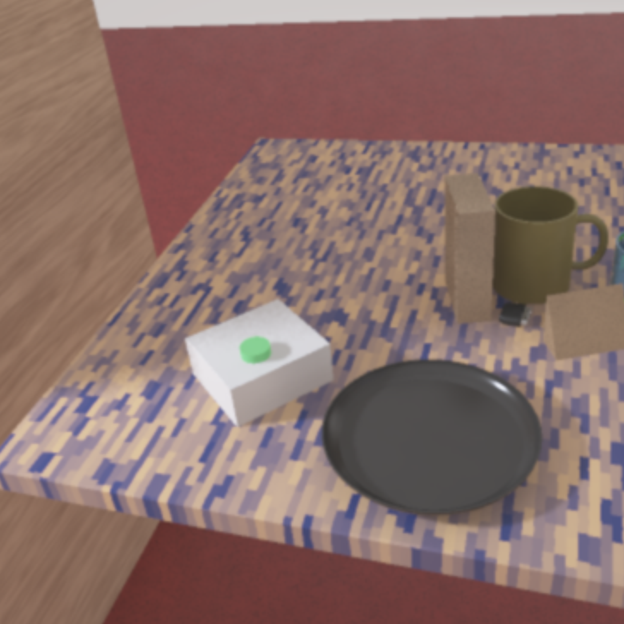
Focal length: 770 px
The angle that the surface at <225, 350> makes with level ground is 0 degrees.
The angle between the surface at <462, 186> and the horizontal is 0 degrees.
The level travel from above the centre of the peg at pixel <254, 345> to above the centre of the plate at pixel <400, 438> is 19 cm.
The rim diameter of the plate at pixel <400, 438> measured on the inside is 20 cm.
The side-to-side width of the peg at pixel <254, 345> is 3 cm.
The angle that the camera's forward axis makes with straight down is 55 degrees.
